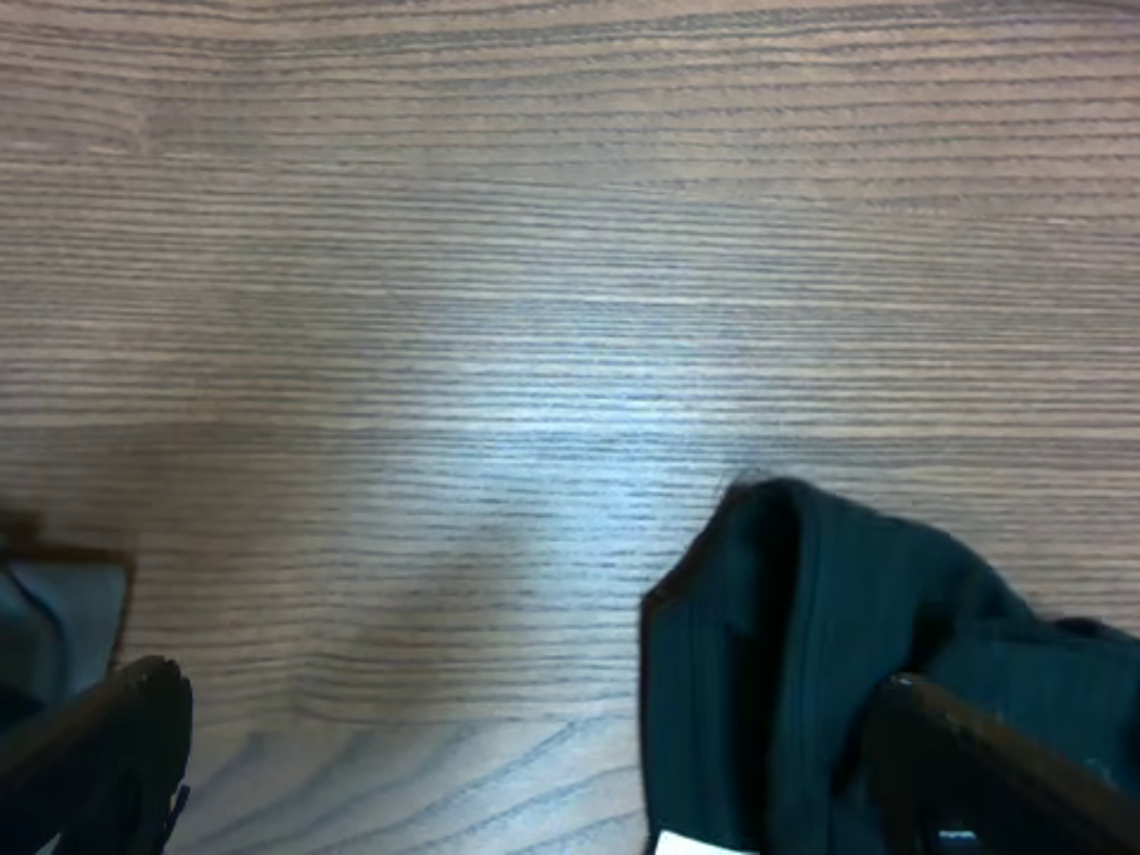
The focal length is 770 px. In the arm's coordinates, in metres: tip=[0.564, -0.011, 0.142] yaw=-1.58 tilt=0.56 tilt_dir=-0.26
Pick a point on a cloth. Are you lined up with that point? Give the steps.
Cloth: pixel (820, 597)
Where the gripper would land: (458, 577)
Error right in the picture ≈ 0.101 m
Error up in the picture ≈ -0.003 m
Picture right, in the arm's axes = (cos(yaw), sin(yaw)) = (cos(-1.58), sin(-1.58)) = (-0.009, -1.000)
Picture up, in the arm's axes = (-sin(yaw), cos(yaw)) = (1.000, -0.009)
Move = error right × picture right + error up × picture up = 0.101 × (-0.009, -1.000) + (-0.003) × (1.000, -0.009) = (-0.004, -0.101) m
New position = tip + move = (0.564, -0.011) + (-0.004, -0.101) = (0.560, -0.112) m
Distance to move = √((-0.004)² + (-0.101)²) = 0.101 m
Lined up (within 0.02 m)? 0.101 ≥ 0.02, so no
